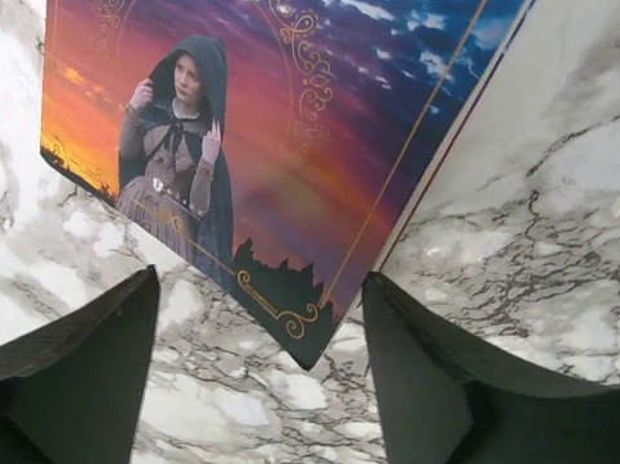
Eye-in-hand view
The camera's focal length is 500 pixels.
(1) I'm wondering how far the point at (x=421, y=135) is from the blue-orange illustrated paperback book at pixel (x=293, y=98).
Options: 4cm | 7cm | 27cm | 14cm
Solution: 4cm
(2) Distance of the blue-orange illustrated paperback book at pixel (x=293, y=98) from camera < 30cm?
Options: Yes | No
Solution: Yes
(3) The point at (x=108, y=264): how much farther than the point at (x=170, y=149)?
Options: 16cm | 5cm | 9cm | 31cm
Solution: 9cm
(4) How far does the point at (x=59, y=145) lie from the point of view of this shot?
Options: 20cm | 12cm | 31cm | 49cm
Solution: 20cm
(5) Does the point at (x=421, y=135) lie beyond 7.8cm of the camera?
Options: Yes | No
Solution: Yes
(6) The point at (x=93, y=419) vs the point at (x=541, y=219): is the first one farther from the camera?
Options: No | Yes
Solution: No
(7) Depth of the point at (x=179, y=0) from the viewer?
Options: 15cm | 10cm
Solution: 15cm
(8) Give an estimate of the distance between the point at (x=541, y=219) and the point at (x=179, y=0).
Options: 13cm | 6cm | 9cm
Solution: 13cm
